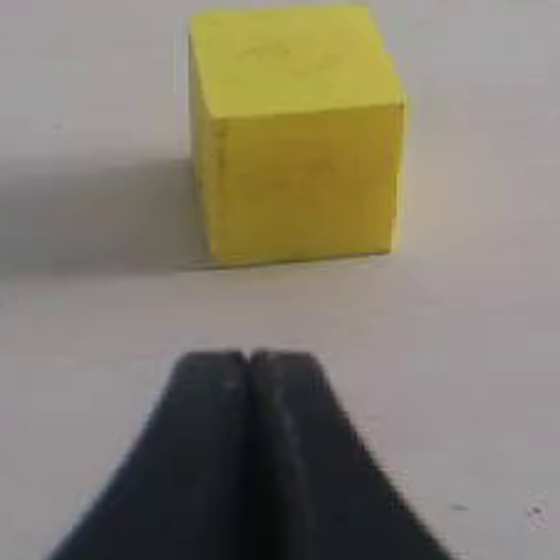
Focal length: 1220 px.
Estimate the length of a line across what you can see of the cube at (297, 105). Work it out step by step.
Real size ≈ 8.0 cm
Edge pixels: (293, 9), (306, 261)
Size in pixels = √((306 − 293)² + (261 − 9)²) = 252 px
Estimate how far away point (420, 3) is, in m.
0.509
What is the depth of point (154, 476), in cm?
9.0
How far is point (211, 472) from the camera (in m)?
0.091
